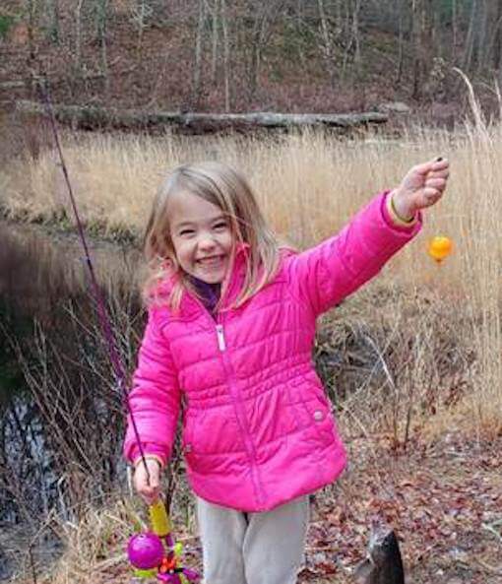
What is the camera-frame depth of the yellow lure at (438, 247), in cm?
308.0
